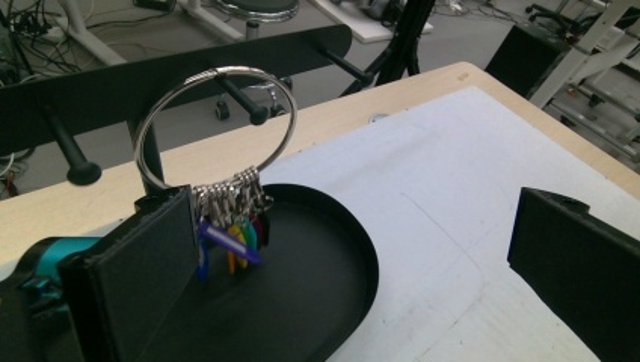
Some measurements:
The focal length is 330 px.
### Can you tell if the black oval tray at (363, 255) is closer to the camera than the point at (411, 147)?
Yep

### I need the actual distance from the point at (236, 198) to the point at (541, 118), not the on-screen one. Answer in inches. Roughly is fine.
25 in

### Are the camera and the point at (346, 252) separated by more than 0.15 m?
Yep

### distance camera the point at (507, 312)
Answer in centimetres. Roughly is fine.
31 cm

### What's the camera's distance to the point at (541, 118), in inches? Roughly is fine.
24 in

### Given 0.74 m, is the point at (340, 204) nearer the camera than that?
Yep

